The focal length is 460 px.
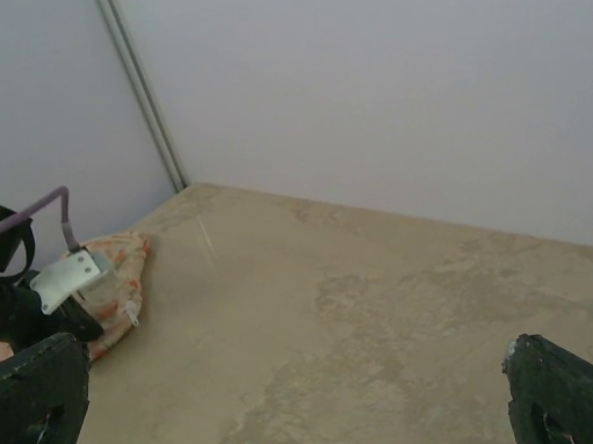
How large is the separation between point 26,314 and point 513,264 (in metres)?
0.546

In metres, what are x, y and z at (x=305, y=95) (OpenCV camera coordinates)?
(0.014, -0.186, 0.661)

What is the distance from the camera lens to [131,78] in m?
0.849

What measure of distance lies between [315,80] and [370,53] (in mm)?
100

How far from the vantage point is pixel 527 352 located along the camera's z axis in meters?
0.087

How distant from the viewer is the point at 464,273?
55.1cm

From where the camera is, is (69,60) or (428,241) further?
(69,60)

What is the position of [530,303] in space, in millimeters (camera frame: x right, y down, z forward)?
(251, 87, 489)

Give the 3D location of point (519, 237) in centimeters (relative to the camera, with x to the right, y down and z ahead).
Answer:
(28.5, 1.9, 58.1)

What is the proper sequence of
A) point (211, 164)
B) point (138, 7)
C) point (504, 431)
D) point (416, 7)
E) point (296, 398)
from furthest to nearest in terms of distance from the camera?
point (211, 164) > point (138, 7) > point (416, 7) > point (296, 398) > point (504, 431)

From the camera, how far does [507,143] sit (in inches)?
20.70

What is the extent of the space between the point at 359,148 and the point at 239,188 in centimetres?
30.7

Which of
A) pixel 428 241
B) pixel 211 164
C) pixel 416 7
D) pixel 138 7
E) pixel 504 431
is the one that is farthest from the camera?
pixel 211 164

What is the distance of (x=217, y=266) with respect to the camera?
0.684 meters

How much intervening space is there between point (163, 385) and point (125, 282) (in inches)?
7.70

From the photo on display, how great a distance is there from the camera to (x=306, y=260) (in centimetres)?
64.4

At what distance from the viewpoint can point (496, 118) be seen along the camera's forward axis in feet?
1.698

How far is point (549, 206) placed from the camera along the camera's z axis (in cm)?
54.2

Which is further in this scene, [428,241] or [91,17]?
[91,17]

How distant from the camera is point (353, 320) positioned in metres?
0.528

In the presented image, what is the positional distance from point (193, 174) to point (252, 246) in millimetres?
325

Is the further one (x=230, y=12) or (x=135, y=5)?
(x=135, y=5)

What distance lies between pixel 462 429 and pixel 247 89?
0.556m
